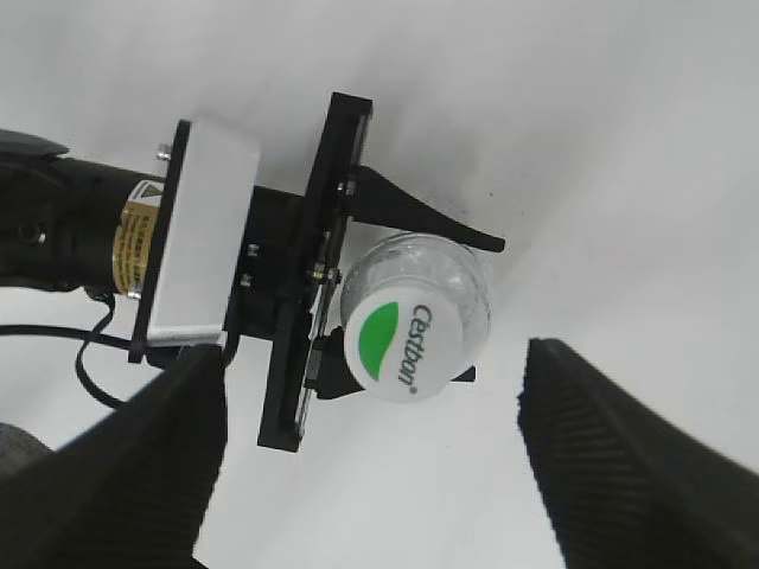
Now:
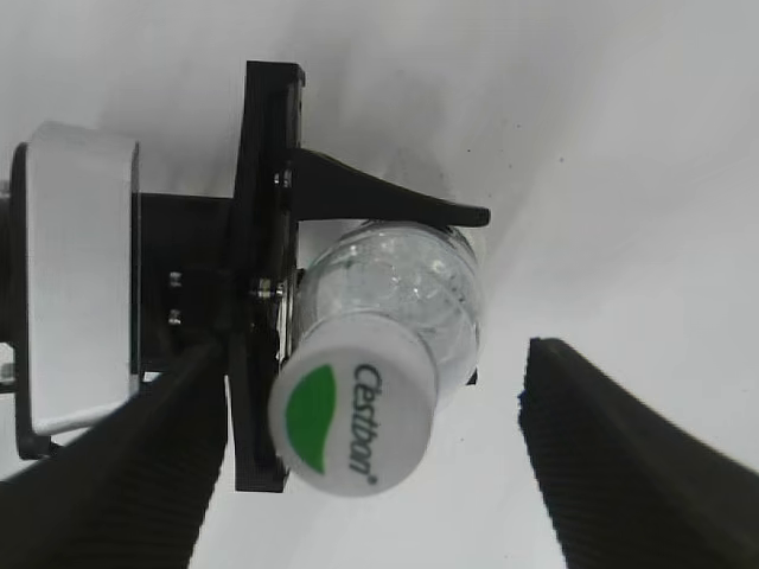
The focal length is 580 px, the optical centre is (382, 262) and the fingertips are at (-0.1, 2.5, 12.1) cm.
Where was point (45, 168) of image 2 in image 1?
[203, 140]
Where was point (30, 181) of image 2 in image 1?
[189, 147]
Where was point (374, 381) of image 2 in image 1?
[426, 318]
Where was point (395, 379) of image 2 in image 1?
[441, 319]
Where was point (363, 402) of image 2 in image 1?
[416, 332]
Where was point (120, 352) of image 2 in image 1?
[225, 286]
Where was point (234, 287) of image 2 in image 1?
[297, 264]
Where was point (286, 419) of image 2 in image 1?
[359, 336]
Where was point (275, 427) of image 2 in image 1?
[350, 342]
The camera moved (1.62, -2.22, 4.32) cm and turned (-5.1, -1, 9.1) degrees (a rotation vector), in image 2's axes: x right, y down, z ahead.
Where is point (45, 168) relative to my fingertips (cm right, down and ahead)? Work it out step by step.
Match in image 1: (203, 140)
Lens distortion: small
With the camera's turn undone = (203, 140) rotated by (5.1, 1, -9.1) degrees = (189, 116)
Shift in x = 189 - 45 = 144 px
Pixels from centre = 189 - 382 = -193 px
Depth = (focal length * move right - pixels from centre * move ahead) / shift = (580 * 1.62 - (-193) * 4.32) / 144 = (939.6 - (-833.76)) / 144 = 1773.36 / 144 = 12.3 cm
Right of the camera = (x - centre x) * depth / focal length = (45 - 382) * 12.3 / 580 = -7.1 cm
Down from the camera = (y - centre y) * depth / focal length = (168 - 262) * 12.3 / 580 = -2.0 cm
From the fingertips = (right, down, depth) - fingertips = (-7.1, -2.0, 12.3) - (-0.1, 2.5, 12.1) = (-7.0, -4.5, 0.2) cm
Would closing now pinch that exact spot? no
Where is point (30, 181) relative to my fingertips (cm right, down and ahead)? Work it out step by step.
Match in image 1: (189, 147)
Lens distortion: small
With the camera's turn undone = (189, 147) rotated by (5.1, 1, -9.1) degrees = (176, 125)
Shift in x = 176 - 30 = 146 px
Pixels from centre = 176 - 382 = -206 px
Depth = (focal length * move right - pixels from centre * move ahead) / shift = (580 * 1.62 - (-206) * 4.32) / 146 = (939.6 - (-889.92)) / 146 = 1829.52 / 146 = 12.5 cm
Right of the camera = (x - centre x) * depth / focal length = (30 - 382) * 12.5 / 580 = -7.6 cm
Down from the camera = (y - centre y) * depth / focal length = (181 - 262) * 12.5 / 580 = -1.7 cm
From the fingertips = (right, down, depth) - fingertips = (-7.6, -1.7, 12.5) - (-0.1, 2.5, 12.1) = (-7.5, -4.2, 0.4) cm
Would closing now pinch that exact spot? no
